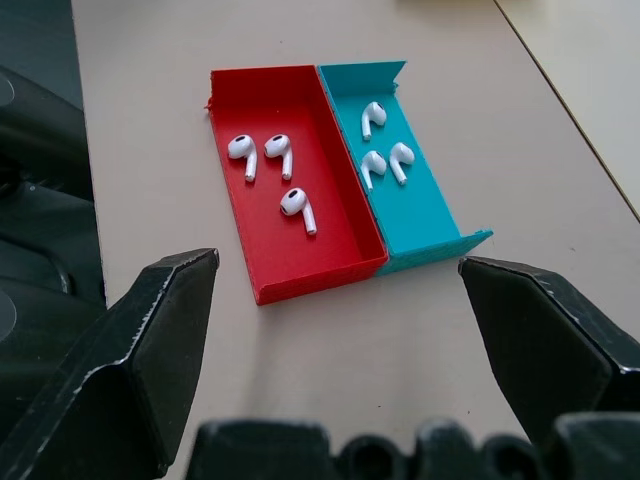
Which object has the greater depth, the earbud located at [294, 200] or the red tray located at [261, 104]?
The more distant is the red tray.
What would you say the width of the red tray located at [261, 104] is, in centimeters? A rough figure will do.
The red tray located at [261, 104]: about 8 centimeters.
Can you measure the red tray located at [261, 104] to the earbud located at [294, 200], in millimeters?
Around 86 millimeters, point to point.
